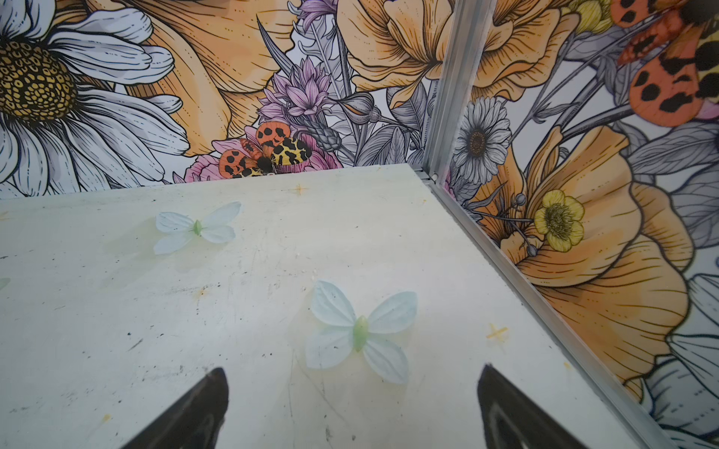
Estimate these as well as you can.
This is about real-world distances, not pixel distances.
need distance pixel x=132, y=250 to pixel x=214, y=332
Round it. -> Roughly 16 cm.
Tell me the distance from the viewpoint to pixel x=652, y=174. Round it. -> Roughly 21 cm.
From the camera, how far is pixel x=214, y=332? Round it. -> Roughly 22 cm.
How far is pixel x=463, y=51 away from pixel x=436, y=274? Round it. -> Roughly 32 cm.
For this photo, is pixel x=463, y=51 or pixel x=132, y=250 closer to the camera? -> Pixel x=132, y=250.
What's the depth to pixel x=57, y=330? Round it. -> Roughly 22 cm.
